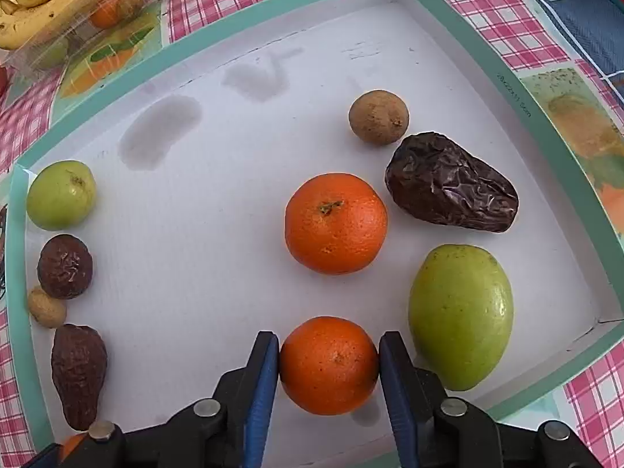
Prompt: If the frame stays fixed, which way must the picture move to put the dark fruit at (79, 353) in the centre, right or left? Answer in JSON.
Response: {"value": "right"}

Prompt: To make the dark fruit at (79, 353)'s bounding box enclose the green fruit at (462, 291) as well, do you extend it on the right or left side? Answer in JSON.
Response: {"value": "right"}

Prompt: Pushing the orange at (334, 218) away from the green fruit at (462, 291): left or right, camera view? Answer in JSON.
Response: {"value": "left"}

